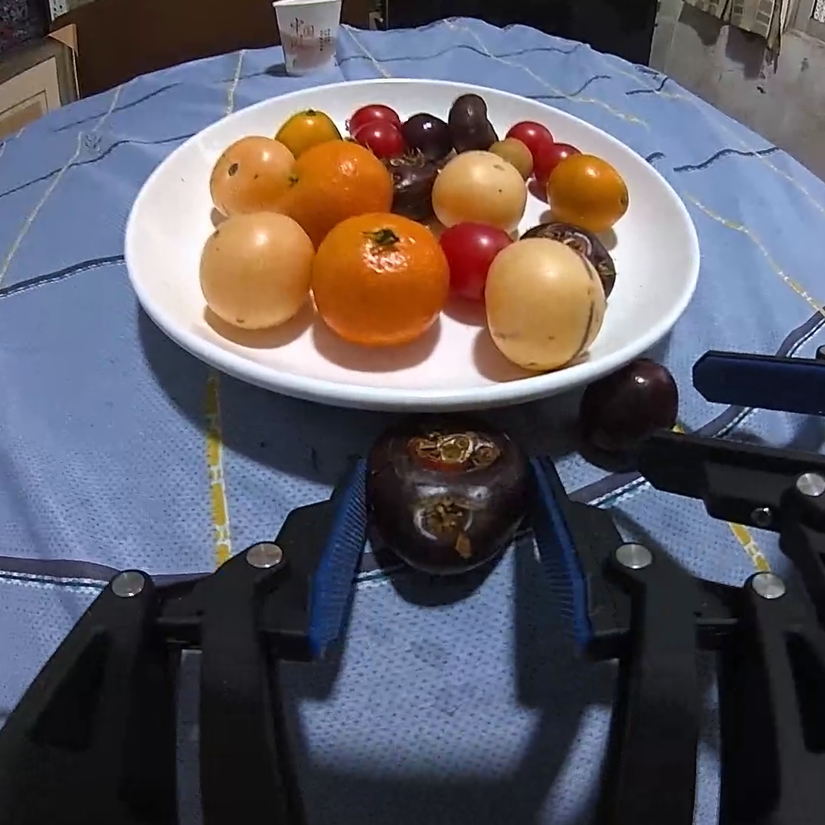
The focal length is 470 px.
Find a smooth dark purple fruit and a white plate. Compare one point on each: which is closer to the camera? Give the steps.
Smooth dark purple fruit: pixel (447, 481), depth: about 10.8 cm
White plate: pixel (451, 368), depth: about 15.4 cm
Compare the depths: 10.8 < 15.4
Closer: smooth dark purple fruit
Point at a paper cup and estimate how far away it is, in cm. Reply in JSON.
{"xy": [308, 23], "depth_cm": 35.7}
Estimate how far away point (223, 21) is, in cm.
88.8
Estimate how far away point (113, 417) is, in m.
0.138
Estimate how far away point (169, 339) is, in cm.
16.4
